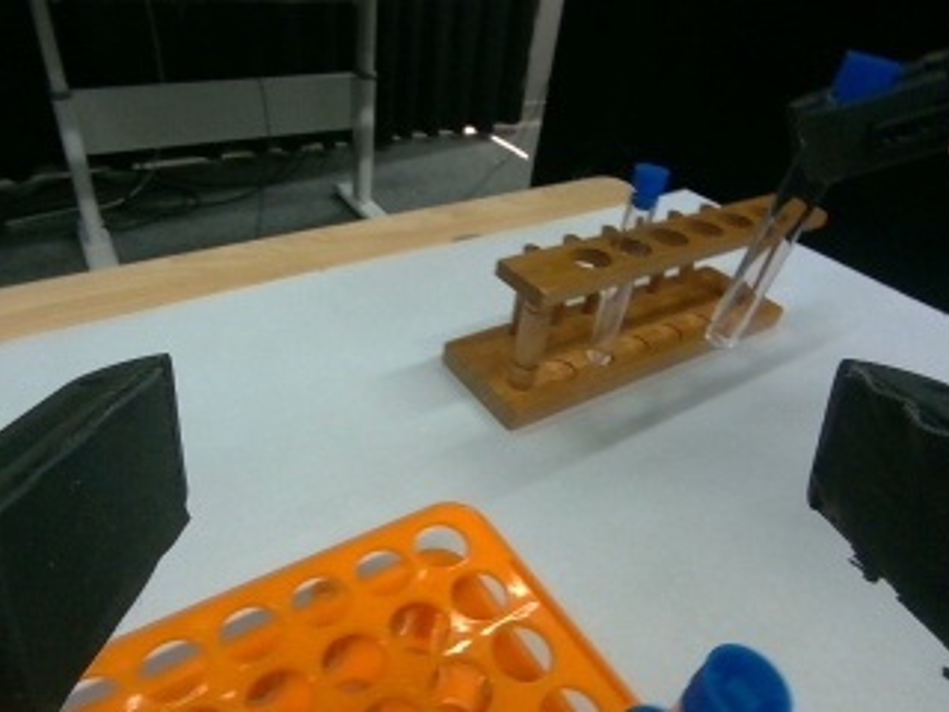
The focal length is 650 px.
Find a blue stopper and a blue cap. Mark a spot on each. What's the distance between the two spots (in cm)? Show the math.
Blue stopper: pixel (870, 72), depth ~ 20.5 cm
Blue cap: pixel (739, 683), depth ~ 12.1 cm
Offset in the image plane ~ 17.4 cm
Depth offset = 20.5 - 12.1 = 8.4 cm
Straight-line distance = sqrt(offset in the image plane**2 + depth offset**2) = sqrt(17.4**2 + 8.4**2) = 19.3 cm
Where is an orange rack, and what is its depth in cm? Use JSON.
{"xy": [407, 624], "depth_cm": 20.1}
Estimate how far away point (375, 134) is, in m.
2.41
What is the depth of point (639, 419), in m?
0.36
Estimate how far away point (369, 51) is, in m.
1.71
